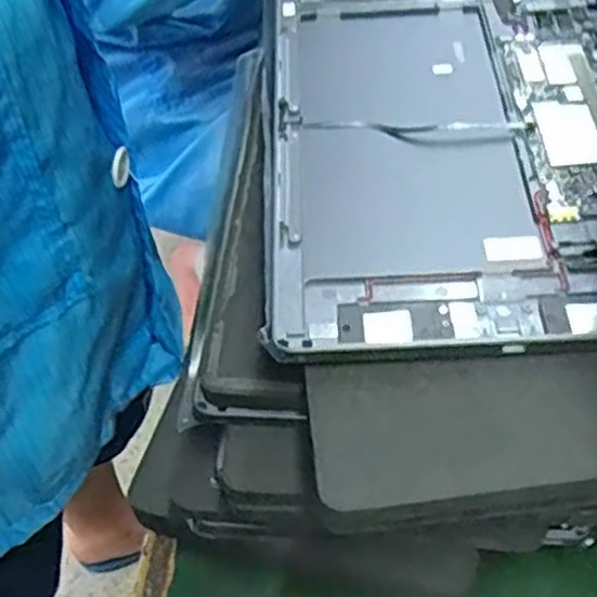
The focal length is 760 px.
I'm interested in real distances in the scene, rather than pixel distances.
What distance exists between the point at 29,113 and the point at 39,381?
15.6 cm

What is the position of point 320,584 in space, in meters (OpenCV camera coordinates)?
(0.010, 0.125, 0.326)

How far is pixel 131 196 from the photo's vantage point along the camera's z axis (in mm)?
401

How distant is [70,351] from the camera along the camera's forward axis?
402 millimetres

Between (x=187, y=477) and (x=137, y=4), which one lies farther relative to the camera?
(x=137, y=4)

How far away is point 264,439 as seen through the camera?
0.972ft

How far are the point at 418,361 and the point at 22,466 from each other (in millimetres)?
270

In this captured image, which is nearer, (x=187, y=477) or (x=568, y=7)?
(x=187, y=477)

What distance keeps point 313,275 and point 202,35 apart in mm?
542

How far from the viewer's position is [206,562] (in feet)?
1.119

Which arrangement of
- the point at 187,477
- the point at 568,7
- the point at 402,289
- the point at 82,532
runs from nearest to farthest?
1. the point at 402,289
2. the point at 187,477
3. the point at 568,7
4. the point at 82,532

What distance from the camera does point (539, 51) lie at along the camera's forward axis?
0.358 m

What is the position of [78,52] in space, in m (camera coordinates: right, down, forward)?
(-0.090, -0.101, 0.321)

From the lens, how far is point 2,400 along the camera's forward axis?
0.391 meters

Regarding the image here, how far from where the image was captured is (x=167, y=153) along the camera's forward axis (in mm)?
830

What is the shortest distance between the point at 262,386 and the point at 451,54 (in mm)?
188

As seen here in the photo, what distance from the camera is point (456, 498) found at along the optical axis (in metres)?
0.236

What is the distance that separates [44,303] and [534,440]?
0.235 metres

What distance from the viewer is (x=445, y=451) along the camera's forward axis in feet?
0.799

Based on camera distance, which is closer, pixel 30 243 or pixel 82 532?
pixel 30 243

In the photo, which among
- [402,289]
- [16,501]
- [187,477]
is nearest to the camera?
[402,289]

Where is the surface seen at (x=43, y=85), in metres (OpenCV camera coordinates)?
(-0.098, -0.082, 0.301)

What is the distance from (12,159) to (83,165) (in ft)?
0.141
